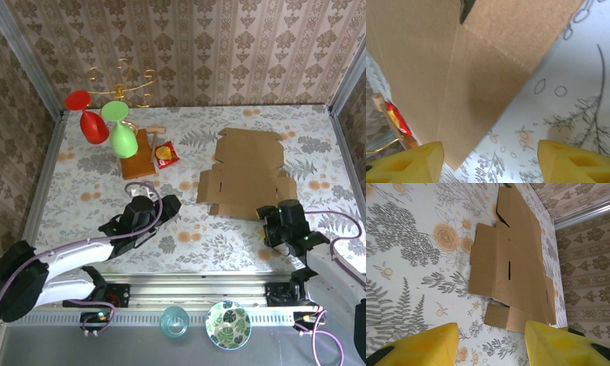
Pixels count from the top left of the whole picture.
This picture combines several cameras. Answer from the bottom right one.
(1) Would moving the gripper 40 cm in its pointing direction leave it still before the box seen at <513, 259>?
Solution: No
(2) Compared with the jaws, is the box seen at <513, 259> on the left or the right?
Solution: right
